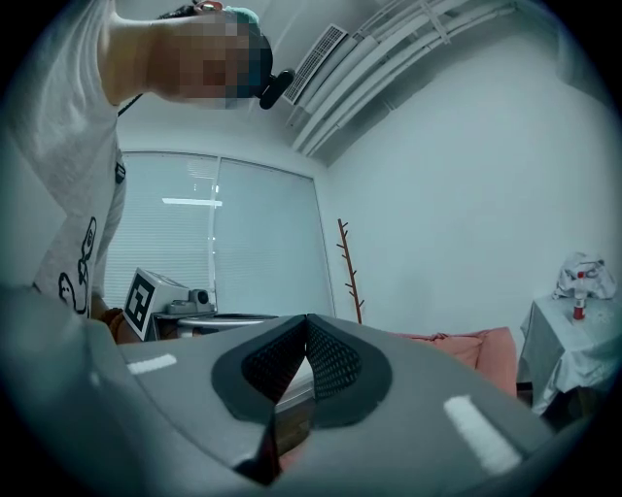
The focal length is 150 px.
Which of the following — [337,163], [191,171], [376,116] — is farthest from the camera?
[337,163]

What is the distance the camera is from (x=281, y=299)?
1.24m

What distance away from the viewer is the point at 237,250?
1.13 m

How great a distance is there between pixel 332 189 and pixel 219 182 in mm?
1357

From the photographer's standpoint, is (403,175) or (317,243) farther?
(317,243)

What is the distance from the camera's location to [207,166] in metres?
1.10

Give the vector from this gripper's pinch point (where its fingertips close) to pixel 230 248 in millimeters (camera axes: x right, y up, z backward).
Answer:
(-631, 31, -999)

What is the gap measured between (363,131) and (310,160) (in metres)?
0.77

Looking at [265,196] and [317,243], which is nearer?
[265,196]

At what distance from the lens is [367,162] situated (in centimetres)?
142.2

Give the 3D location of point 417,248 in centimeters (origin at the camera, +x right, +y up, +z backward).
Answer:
(88.6, -1.5, -106.1)

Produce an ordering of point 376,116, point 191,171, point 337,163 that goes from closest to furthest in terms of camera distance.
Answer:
point 191,171, point 376,116, point 337,163

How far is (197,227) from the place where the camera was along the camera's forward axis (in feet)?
3.25

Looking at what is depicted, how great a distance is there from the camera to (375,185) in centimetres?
137.2

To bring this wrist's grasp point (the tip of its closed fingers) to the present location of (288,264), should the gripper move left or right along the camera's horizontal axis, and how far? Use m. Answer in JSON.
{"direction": "left", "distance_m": 0.196}

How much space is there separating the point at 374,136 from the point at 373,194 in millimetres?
677

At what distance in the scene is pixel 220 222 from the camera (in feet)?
3.59

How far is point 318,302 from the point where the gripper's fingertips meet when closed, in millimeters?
1427

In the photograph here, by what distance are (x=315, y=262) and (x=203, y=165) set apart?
1445 millimetres

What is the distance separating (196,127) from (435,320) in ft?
9.49

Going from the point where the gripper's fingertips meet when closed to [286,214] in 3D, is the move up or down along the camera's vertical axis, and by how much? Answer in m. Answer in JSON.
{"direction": "up", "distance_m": 0.378}

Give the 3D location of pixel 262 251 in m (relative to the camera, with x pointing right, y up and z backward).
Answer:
(-0.409, -0.049, -1.246)

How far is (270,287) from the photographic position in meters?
1.21

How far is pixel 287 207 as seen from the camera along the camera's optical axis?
1.48 meters

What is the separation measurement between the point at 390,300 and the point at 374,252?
0.48 metres

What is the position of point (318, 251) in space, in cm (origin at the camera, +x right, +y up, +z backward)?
(8.9, -6.1, -157.0)

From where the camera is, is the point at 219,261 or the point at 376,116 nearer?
the point at 219,261
